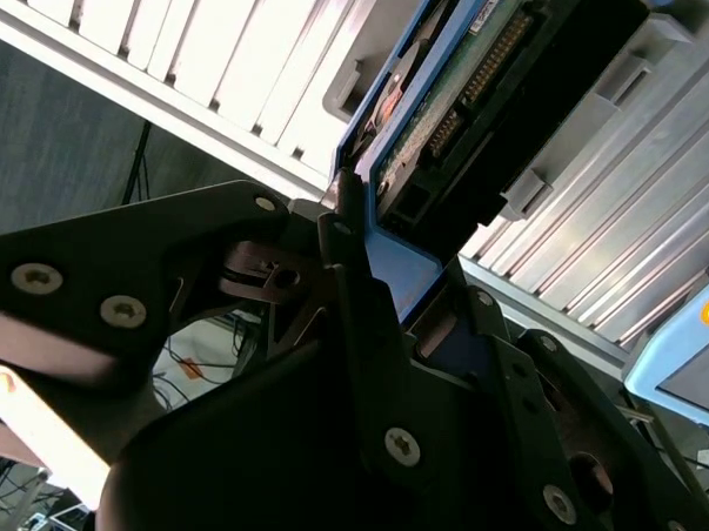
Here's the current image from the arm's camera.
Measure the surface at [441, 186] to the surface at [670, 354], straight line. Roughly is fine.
Roughly 455 mm
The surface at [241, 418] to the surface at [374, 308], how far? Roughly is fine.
Roughly 35 mm
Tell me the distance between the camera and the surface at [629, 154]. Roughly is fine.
Roughly 395 mm
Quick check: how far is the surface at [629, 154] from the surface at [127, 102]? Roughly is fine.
Roughly 430 mm
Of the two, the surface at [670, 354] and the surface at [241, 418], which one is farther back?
The surface at [670, 354]
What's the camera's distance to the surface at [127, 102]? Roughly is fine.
Roughly 388 mm
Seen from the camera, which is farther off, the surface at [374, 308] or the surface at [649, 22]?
The surface at [649, 22]
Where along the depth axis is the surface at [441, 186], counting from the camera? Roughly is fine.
Roughly 123 mm
